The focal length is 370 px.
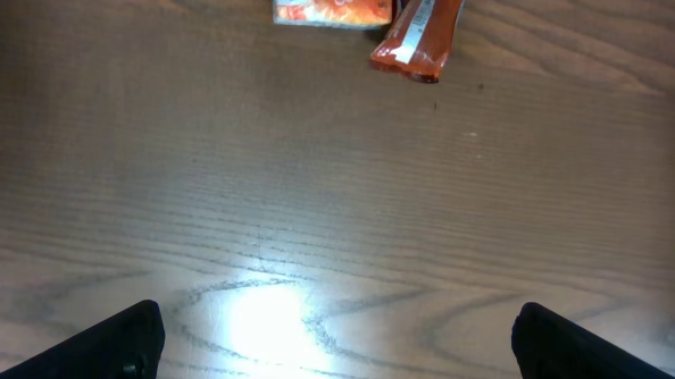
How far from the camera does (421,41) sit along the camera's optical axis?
0.733 feet

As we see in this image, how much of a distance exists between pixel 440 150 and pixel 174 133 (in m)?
0.191

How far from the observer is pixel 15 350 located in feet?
0.858

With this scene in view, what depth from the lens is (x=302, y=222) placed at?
0.902 feet

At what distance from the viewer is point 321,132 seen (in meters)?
0.265

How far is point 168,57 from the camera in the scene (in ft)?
0.793

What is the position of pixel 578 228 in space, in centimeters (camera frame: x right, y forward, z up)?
(20.4, 31.0, -3.3)

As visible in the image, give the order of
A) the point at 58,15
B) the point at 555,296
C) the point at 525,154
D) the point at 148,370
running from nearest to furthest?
1. the point at 148,370
2. the point at 58,15
3. the point at 525,154
4. the point at 555,296

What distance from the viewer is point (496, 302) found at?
1.019 feet

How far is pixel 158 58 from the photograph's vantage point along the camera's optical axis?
0.241m

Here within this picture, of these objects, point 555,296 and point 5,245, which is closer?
point 5,245

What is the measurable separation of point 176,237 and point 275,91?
126mm

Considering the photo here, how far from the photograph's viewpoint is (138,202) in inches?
10.05

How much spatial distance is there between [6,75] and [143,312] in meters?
0.236

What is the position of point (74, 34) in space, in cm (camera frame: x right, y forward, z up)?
(-16.7, 23.1, 9.8)

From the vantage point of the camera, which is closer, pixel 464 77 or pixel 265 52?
pixel 265 52

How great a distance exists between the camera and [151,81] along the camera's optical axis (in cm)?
24.3

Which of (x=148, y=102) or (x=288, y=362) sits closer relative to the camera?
(x=148, y=102)

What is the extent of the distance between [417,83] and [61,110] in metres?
0.241

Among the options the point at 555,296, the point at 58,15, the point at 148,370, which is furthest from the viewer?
the point at 555,296

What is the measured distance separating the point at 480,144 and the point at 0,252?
351 mm

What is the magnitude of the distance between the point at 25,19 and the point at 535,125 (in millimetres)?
357

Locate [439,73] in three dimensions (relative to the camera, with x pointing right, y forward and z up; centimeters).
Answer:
(6.4, 23.3, 7.3)
